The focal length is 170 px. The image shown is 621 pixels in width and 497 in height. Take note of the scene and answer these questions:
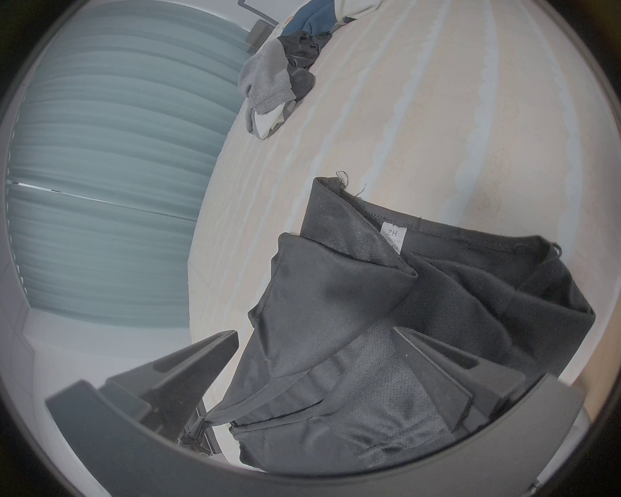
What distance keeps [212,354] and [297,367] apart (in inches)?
4.83

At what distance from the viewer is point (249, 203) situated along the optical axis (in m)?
0.326

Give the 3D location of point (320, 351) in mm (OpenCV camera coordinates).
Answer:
(9, 95, 141)

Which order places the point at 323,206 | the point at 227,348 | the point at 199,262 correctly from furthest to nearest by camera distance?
the point at 199,262
the point at 323,206
the point at 227,348

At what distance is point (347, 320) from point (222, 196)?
1.985 feet

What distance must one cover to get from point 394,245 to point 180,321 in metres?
2.905

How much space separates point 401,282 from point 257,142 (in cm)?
44.8

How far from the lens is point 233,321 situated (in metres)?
0.311

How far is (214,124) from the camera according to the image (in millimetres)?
1041

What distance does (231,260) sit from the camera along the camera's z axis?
356 mm

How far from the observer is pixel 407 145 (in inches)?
4.51

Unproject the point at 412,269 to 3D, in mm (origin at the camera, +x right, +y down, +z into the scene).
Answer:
(68, 14, 101)

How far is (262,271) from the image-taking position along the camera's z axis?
244 mm

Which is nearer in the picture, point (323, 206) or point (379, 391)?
point (379, 391)

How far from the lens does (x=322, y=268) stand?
15.6 centimetres

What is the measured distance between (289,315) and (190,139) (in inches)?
61.35

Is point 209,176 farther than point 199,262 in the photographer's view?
Yes

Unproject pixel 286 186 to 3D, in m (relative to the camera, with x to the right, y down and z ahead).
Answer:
(-0.034, -0.089, 0.231)

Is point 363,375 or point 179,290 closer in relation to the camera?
point 363,375

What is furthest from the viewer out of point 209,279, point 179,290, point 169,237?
point 179,290

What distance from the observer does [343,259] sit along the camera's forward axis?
13.9cm

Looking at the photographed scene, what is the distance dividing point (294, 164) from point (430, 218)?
0.194 meters

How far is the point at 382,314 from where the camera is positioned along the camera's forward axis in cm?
11.1
